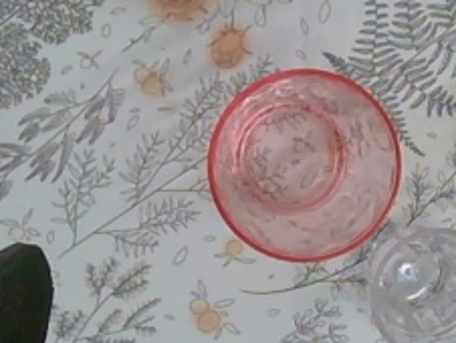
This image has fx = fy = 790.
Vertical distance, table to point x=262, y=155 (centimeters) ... 0.0
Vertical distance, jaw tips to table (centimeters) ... 28.2
